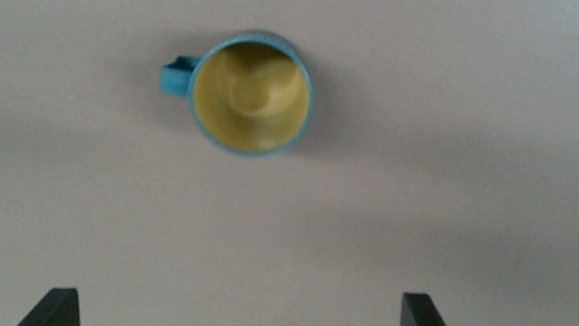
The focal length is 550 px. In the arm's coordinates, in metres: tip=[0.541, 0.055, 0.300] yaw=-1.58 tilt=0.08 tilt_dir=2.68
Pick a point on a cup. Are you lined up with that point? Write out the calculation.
Cup: pixel (251, 94)
Where the gripper would land: (277, 107)
Gap right in the image: about -0.021 m
Gap up in the image: about 0.011 m
Image right, in the arm's axes = (cos(yaw), sin(yaw)) = (cos(-1.58), sin(-1.58)) = (-0.009, -1.000)
Image up, in the arm's axes = (-sin(yaw), cos(yaw)) = (1.000, -0.009)
Move = gap right * image right + gap up * image up = -0.021 * (-0.009, -1.000) + 0.011 * (1.000, -0.009) = (0.011, 0.021) m
New position = tip + move = (0.541, 0.055) + (0.011, 0.021) = (0.552, 0.076) m
Distance to move = sqrt(0.011^2 + 0.021^2) = 0.024 m
Lined up (within 0.02 m)? 0.024 >= 0.02, so no
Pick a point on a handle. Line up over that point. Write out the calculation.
Handle: pixel (179, 72)
Where the gripper would land: (277, 107)
Gap right in the image: about -0.063 m
Gap up in the image: about 0.040 m
Image right, in the arm's axes = (cos(yaw), sin(yaw)) = (cos(-1.58), sin(-1.58)) = (-0.009, -1.000)
Image up, in the arm's axes = (-sin(yaw), cos(yaw)) = (1.000, -0.009)
Move = gap right * image right + gap up * image up = -0.063 * (-0.009, -1.000) + 0.040 * (1.000, -0.009) = (0.041, 0.063) m
New position = tip + move = (0.541, 0.055) + (0.041, 0.063) = (0.582, 0.118) m
Distance to move = sqrt(0.041^2 + 0.063^2) = 0.075 m
Lined up to begin with (within 0.02 m)? 0.075 >= 0.02, so no
